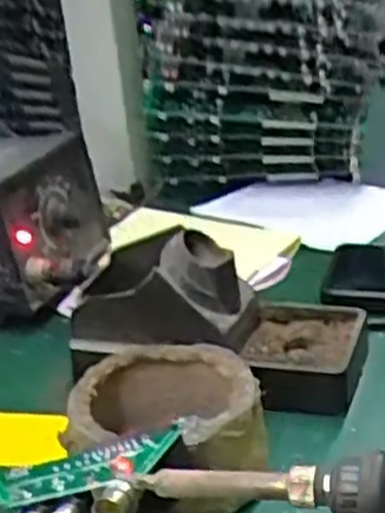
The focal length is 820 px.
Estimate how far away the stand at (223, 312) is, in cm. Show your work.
Endpoints: (74, 310), (367, 355)
True span ≈ 15.7 cm
Span in the image = √((367 − 74)² + (355 − 310)²) = 296 px
Distance from the camera = focal length × true span ÷ span in the image = 820 × 15.7 ÷ 296 = 43.5 cm
